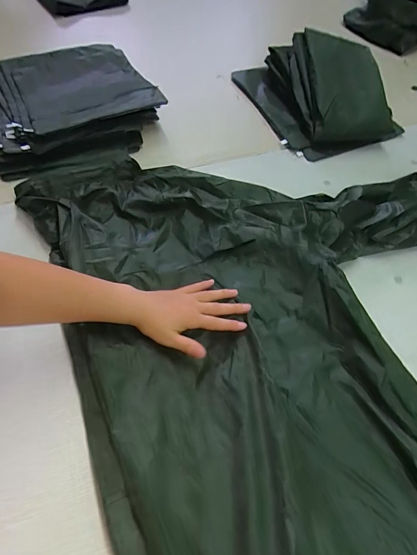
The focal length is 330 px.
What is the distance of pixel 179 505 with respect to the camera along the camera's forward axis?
1.139 ft

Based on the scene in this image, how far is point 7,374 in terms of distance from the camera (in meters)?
0.44

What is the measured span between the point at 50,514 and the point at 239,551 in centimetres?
21.2

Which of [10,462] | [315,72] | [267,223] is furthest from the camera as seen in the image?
[315,72]

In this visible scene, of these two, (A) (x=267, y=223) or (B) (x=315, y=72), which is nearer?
(A) (x=267, y=223)

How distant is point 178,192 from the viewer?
57.8 cm

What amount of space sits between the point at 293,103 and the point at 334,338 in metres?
0.53

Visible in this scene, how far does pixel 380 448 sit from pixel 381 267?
288 mm

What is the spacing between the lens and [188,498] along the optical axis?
13.81 inches

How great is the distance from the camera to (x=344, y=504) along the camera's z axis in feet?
1.27

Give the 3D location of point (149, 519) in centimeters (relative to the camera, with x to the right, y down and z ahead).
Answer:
(-6.1, 25.1, 34.0)

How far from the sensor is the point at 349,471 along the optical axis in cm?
40.7

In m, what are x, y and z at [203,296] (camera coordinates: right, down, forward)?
(-0.007, 0.028, 0.482)

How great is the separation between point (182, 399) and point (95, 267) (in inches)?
9.04

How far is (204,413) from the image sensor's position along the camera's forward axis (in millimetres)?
406

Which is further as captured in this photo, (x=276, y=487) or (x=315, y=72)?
(x=315, y=72)

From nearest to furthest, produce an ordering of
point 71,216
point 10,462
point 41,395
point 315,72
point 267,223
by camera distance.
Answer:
1. point 10,462
2. point 41,395
3. point 71,216
4. point 267,223
5. point 315,72

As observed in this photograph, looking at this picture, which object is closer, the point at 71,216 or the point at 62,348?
the point at 62,348

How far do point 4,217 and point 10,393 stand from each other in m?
0.32

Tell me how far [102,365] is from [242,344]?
185 millimetres

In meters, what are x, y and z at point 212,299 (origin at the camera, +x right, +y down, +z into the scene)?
(0.006, 0.033, 0.485)

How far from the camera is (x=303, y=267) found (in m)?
0.52

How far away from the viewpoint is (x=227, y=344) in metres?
0.46
